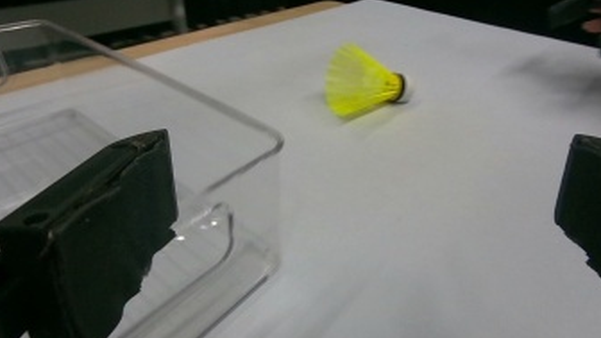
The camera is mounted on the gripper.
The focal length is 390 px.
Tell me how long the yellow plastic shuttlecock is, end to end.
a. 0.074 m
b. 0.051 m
a

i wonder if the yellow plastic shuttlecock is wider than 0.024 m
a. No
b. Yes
b

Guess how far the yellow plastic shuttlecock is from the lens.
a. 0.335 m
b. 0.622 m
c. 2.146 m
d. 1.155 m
a

